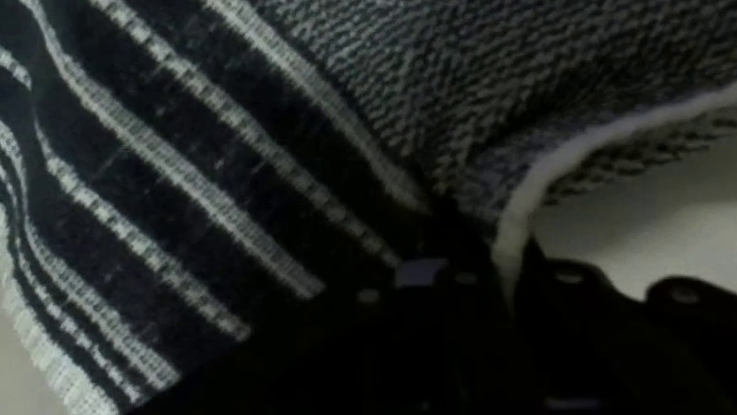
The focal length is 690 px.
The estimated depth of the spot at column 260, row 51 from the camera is 16.6 centimetres.
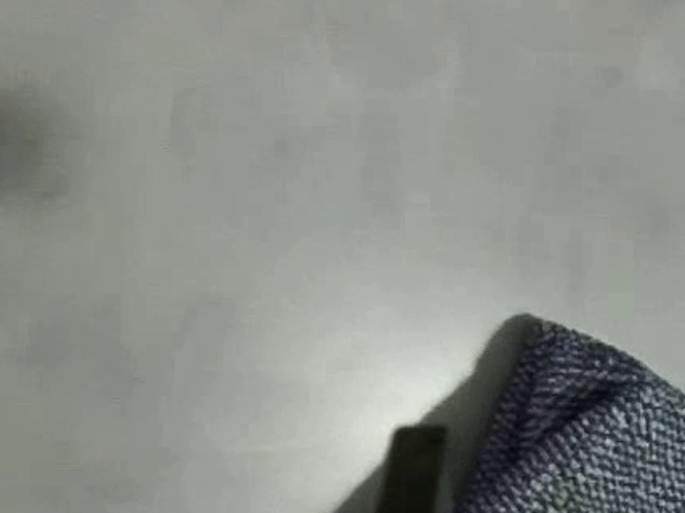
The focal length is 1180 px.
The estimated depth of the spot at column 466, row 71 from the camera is 34.5 centimetres.
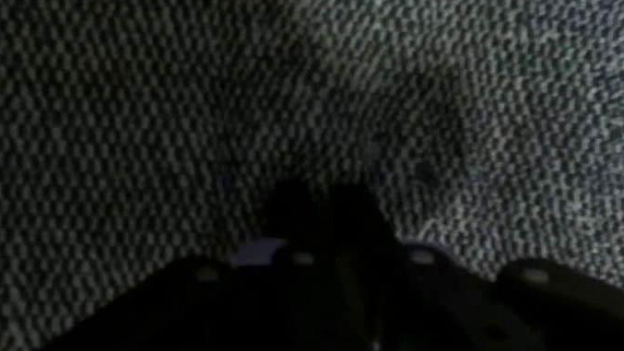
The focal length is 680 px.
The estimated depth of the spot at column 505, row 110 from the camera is 19.4 centimetres.
